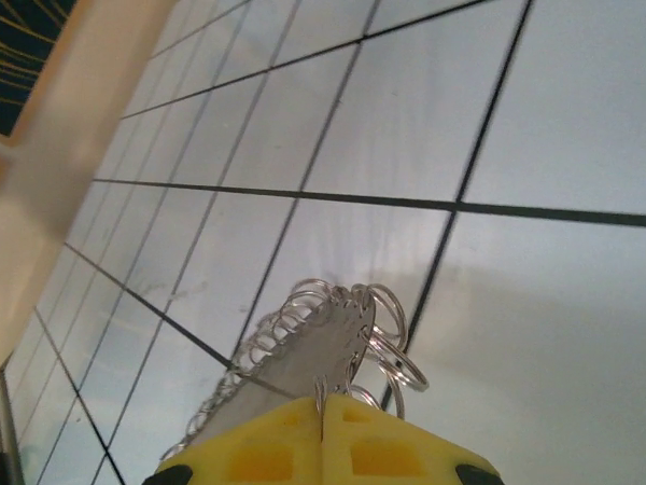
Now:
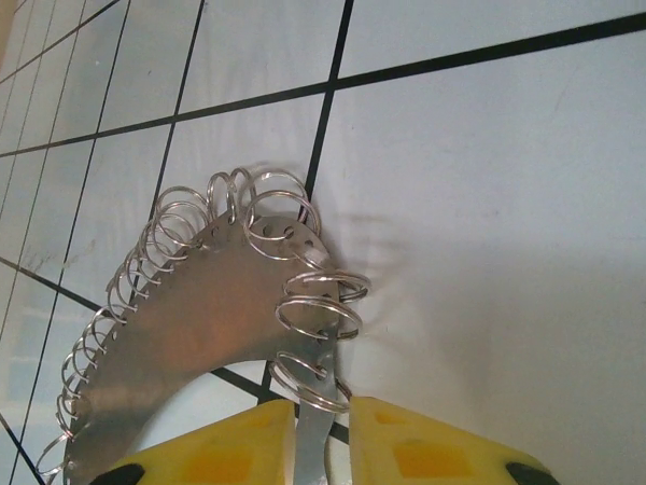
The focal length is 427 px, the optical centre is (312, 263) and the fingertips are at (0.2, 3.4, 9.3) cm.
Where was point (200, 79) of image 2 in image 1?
[329, 166]
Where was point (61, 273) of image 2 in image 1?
[168, 303]
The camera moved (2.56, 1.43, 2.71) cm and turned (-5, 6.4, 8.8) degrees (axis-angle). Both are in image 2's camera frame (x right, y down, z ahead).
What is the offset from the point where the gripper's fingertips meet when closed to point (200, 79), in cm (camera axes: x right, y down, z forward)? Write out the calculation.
Match in image 1: (329, 166)
Lens distortion: small
Corrected for the turn = (329, 166) rotated by (5, -6.4, -8.8) degrees = (263, 128)
Parallax in x = 263 - 200 = 63 px
Pixels from centre = 263 - 312 = -49 px
Depth = (focal length * move right - pixels from centre * move ahead) / parallax = (427 * 2.56 - (-49) * 2.71) / 63 = (1093.12 - (-132.79)) / 63 = 1225.91 / 63 = 19.5 cm
Right of the camera = (x - centre x) * depth / focal length = (200 - 312) * 19.5 / 427 = -5.1 cm
Down from the camera = (y - centre y) * depth / focal length = (79 - 263) * 19.5 / 427 = -8.4 cm
Offset = (right, down, depth) - fingertips = (-5.1, -8.4, 19.5) - (0.2, 3.4, 9.3) = (-5.3, -11.8, 10.2) cm
If I closed now, would that point be between the fingertips? no
